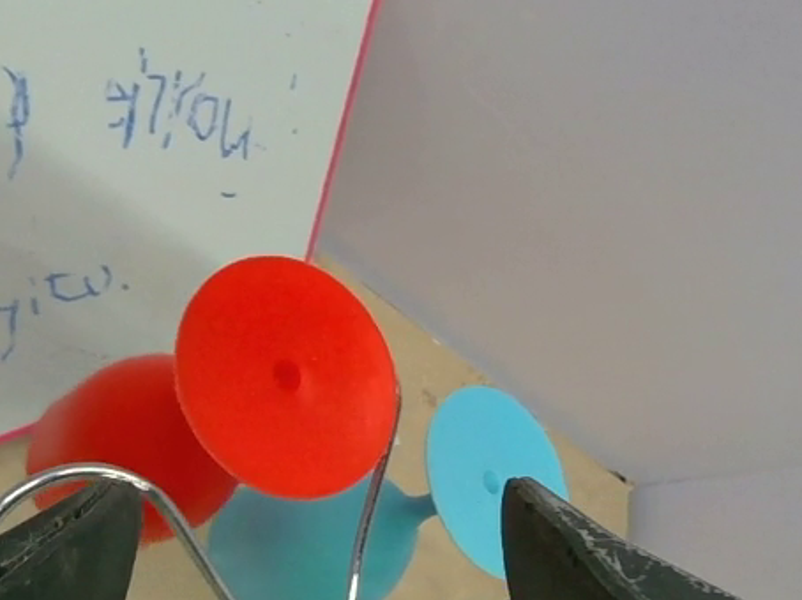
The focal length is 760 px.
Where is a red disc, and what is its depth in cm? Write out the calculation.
Position in the image: (287, 382)
Opposite edges: (198, 290), (373, 465)
Span in pixels = √((373 - 198)² + (465 - 290)²) = 247 px
Physical span ≈ 7.3 cm
Depth = focal length · physical span / span in pixels = 760 · 7.3 / 247 = 22.5 cm
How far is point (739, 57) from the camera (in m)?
0.487
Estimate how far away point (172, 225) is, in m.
0.466
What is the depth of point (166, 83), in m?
0.404
